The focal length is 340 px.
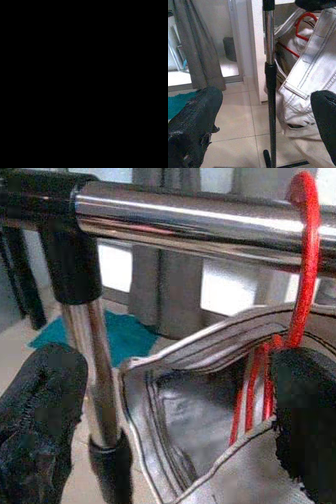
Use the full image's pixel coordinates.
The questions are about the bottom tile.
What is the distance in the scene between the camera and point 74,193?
13.4 centimetres

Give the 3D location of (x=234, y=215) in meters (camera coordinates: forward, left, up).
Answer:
(0.117, -0.023, 0.041)

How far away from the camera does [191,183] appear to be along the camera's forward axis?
0.961 metres

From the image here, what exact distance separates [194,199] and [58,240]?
62mm

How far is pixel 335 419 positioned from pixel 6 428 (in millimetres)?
66

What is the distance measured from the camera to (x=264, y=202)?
11.7cm

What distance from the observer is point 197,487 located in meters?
0.135

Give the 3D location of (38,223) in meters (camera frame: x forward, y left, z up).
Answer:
(0.144, 0.056, 0.048)

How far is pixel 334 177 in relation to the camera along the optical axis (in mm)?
629

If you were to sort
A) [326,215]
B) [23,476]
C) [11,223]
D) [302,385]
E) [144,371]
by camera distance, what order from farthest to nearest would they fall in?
1. [144,371]
2. [11,223]
3. [326,215]
4. [302,385]
5. [23,476]

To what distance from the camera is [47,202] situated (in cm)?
13.7

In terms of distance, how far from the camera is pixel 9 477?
0.059m

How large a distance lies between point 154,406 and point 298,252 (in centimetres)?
14.2

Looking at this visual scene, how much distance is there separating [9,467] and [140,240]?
0.100 meters

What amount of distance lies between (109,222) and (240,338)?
9.1 cm

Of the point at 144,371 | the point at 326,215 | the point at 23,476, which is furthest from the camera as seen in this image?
the point at 144,371

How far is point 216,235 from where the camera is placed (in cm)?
12.1

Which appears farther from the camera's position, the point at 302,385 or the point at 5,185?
the point at 5,185

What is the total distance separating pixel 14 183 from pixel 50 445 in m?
0.121

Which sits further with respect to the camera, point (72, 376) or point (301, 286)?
point (301, 286)

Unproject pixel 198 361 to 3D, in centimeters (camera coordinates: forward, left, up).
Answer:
(19.1, -1.7, -1.4)

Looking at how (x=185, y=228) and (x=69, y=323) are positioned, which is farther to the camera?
(x=69, y=323)

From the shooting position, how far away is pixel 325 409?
2.97 inches
